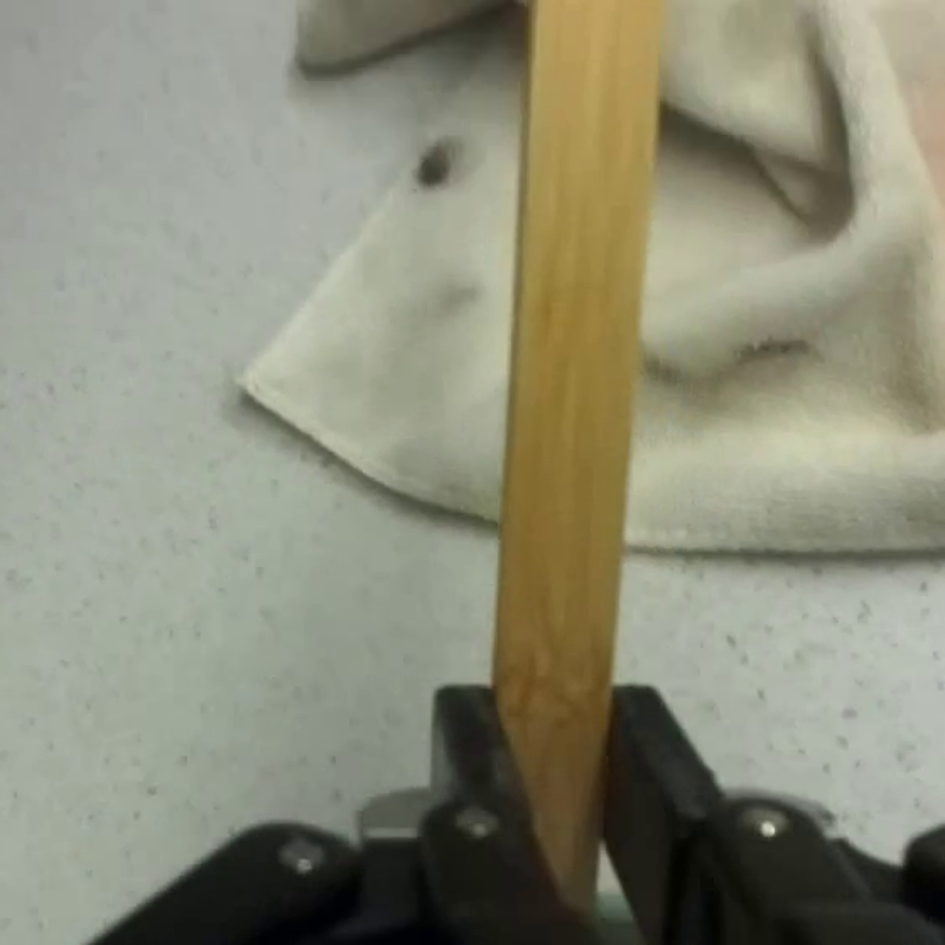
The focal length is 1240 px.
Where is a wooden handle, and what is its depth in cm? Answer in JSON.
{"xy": [583, 154], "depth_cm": 15.1}
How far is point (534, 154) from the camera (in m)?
0.15
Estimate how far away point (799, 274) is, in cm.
26.4
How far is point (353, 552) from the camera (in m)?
0.32
